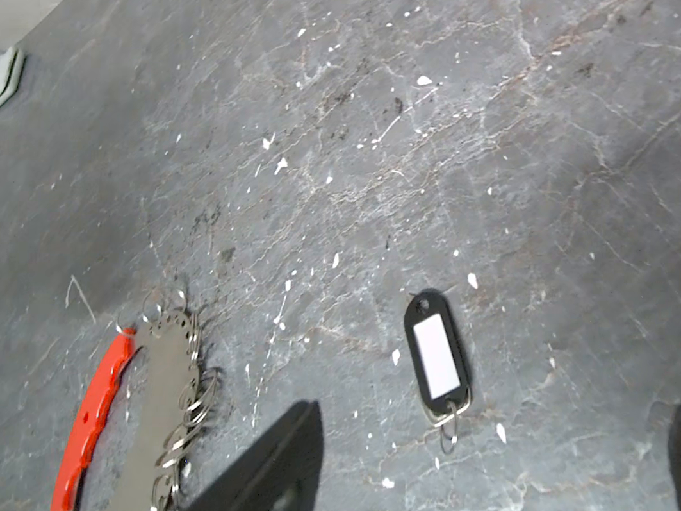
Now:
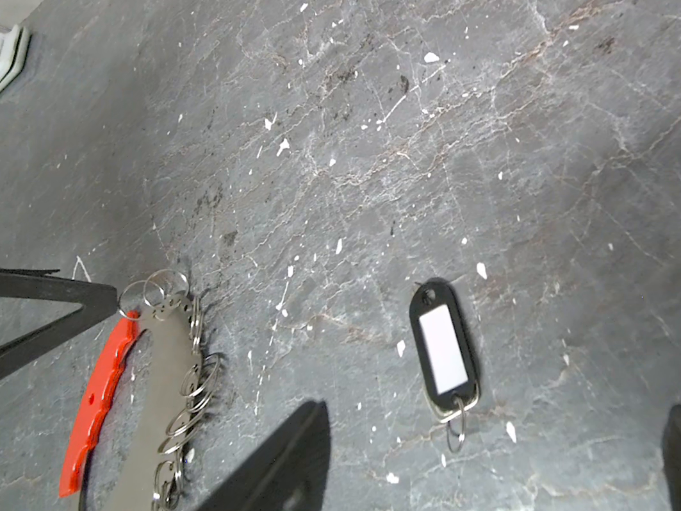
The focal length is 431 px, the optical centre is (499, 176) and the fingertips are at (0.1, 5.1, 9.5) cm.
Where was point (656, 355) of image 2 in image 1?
[634, 356]
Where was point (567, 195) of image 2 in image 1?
[551, 209]
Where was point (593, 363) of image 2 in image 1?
[577, 365]
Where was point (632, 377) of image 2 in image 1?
[613, 377]
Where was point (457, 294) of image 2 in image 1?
[450, 304]
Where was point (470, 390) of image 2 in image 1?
[462, 394]
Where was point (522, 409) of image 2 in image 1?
[511, 411]
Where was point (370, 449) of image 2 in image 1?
[366, 455]
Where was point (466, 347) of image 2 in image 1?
[458, 353]
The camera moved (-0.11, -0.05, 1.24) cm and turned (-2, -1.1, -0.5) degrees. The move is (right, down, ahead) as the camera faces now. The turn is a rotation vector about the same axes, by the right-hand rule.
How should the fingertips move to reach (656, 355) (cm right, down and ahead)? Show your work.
Same point in image 1: (634, 356)
Lens distortion: small
With the camera's turn undone = (634, 356) rotated by (2, 1.1, 0.5) degrees = (640, 341)
Shift in x = 640 - 656 = -16 px
Pixels from centre = 640 - 499 = 141 px
Depth = (focal length * move right - pixels from centre * move ahead) / shift = (431 * (-0.11) - 141 * 1.24) / (-16) = (-47.41 - 174.84) / (-16) = -222.25 / (-16) = 13.9 cm
Right of the camera ~ 5.1 cm
Down from the camera ~ 5.4 cm
Offset = (right, down, depth) - fingertips = (5.1, 5.4, 13.9) - (0.1, 5.1, 9.5) = (5.0, 0.3, 4.4) cm
If I closed now, would that point be between the fingertips? no
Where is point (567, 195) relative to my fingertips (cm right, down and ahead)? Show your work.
Same point in image 1: (551, 209)
Lens distortion: small
With the camera's turn undone = (551, 209) rotated by (2, 1.1, 0.5) degrees = (559, 194)
Shift in x = 559 - 567 = -8 px, too small to triangulate
Estimated depth ~ 16.9 cm
Right of the camera = (x - centre x) * depth / focal length = (567 - 499) * 16.9 / 431 = 2.7 cm
Down from the camera = (y - centre y) * depth / focal length = (195 - 176) * 16.9 / 431 = 0.7 cm
Offset = (right, down, depth) - fingertips = (2.7, 0.7, 16.9) - (0.1, 5.1, 9.5) = (2.6, -4.4, 7.4) cm
If I closed now, would that point be between the fingertips? no
